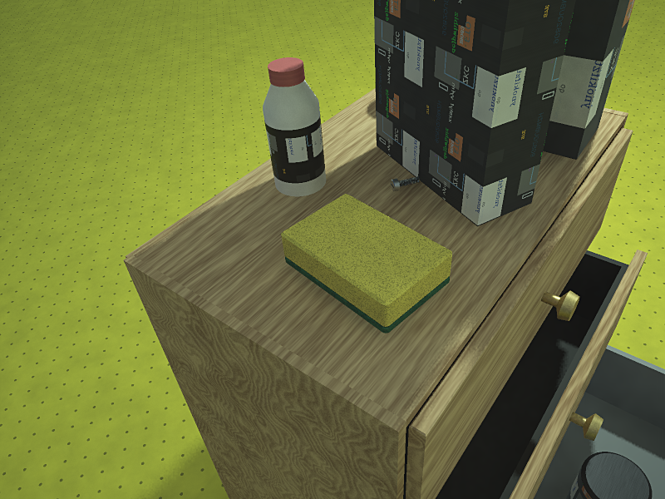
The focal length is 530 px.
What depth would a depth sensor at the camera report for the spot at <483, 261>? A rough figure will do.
16 in

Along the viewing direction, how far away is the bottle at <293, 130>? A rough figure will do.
18 in

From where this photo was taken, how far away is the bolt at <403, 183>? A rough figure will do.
19 in

